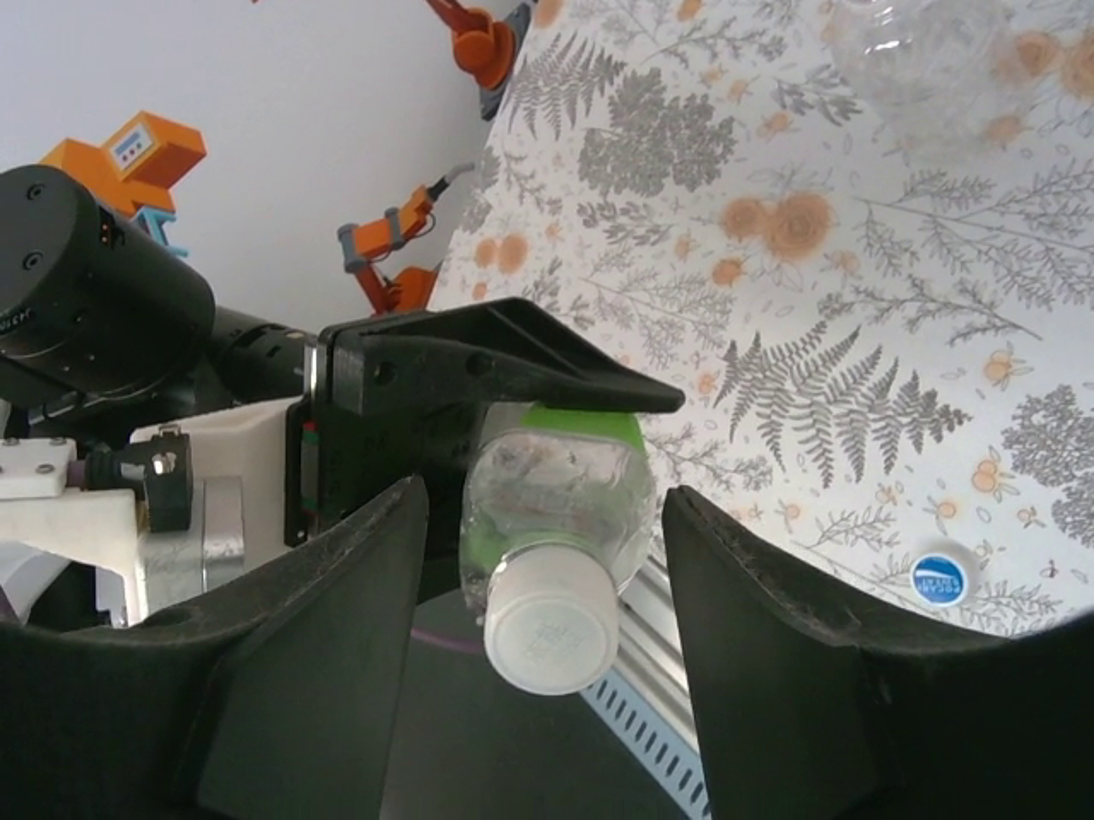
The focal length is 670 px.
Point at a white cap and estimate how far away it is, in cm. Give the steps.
Location: (552, 607)
Edges: (551, 544), (551, 694)
Size in pixels = 694 - 544 = 150 px
Physical size ≈ 3.5 cm
Distance from the camera = focal length * physical size / size in pixels = 670 * 3.5 / 150 = 15.6 cm
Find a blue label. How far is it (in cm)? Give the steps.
Location: (941, 581)
Edges: (922, 597), (954, 564)
Size in pixels = sqrt((954 - 922)^2 + (597 - 564)^2) = 46 px
Physical size ≈ 2.5 cm
Distance from the camera = focal length * physical size / size in pixels = 670 * 2.5 / 46 = 36.4 cm
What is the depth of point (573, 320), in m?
0.582
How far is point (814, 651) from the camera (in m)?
0.064
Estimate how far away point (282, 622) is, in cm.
7.1
